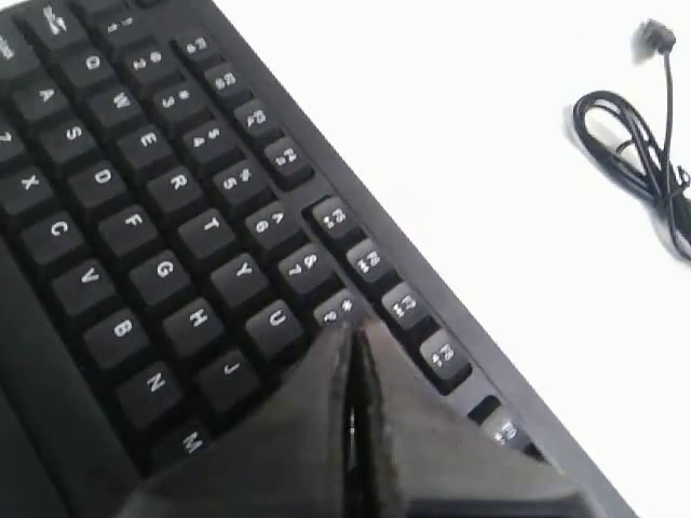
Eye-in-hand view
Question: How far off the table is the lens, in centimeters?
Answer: 18.5

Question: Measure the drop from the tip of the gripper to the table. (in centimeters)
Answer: 6.5

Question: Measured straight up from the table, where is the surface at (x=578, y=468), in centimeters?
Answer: 2.4

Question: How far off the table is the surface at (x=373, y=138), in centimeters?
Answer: 0.0

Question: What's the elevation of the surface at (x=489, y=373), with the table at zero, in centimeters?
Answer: 2.3

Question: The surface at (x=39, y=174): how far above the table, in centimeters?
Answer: 2.2

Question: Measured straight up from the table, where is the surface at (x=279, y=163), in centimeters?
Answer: 2.4

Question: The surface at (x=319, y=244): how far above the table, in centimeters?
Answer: 2.1

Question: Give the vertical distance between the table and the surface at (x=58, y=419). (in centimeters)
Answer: 2.0

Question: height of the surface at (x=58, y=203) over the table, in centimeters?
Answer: 2.1

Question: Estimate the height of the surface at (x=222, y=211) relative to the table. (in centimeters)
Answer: 2.1

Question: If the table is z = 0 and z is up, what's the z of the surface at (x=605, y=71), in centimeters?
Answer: 0.0

